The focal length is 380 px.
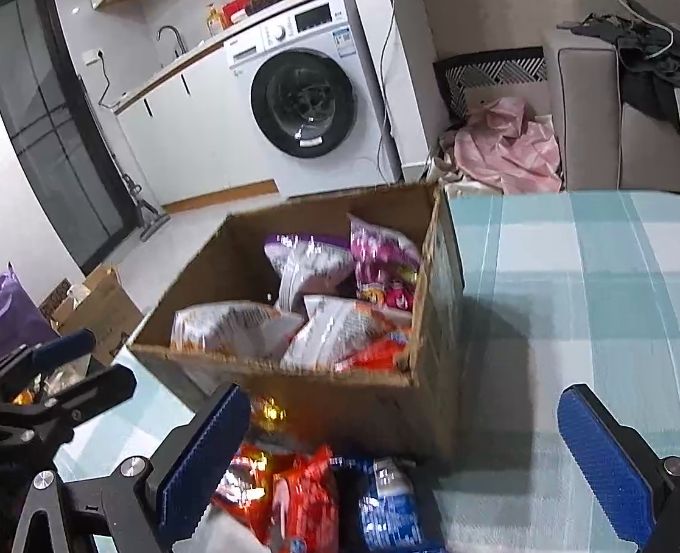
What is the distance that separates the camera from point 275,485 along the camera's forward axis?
0.679 ft

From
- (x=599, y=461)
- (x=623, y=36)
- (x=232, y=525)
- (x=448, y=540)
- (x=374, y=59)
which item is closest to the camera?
(x=599, y=461)

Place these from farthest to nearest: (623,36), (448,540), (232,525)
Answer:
(623,36) > (232,525) > (448,540)

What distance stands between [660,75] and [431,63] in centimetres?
115.5

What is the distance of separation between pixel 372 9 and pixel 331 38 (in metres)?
0.21

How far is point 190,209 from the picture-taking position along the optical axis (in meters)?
2.54

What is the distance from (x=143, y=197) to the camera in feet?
8.20

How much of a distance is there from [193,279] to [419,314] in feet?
0.70

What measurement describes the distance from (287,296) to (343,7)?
1401 millimetres

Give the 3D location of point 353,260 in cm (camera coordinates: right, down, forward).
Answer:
(1.1, -1.3, 31.1)

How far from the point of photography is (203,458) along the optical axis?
0.270 ft

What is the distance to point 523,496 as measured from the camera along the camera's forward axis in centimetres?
17.4

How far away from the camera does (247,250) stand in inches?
14.13

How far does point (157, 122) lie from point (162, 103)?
0.493 feet

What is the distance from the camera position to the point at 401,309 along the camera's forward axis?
27.5cm

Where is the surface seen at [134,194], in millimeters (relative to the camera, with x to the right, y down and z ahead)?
(-1553, -597, 2428)

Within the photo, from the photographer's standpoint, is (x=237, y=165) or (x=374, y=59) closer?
(x=374, y=59)

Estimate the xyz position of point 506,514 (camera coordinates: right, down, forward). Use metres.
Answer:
(0.092, 0.141, 0.170)

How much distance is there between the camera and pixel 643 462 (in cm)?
5.3

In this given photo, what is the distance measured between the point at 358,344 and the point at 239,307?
9.1cm

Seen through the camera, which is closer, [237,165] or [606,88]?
[606,88]

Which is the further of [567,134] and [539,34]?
[539,34]

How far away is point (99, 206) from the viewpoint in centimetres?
223.7
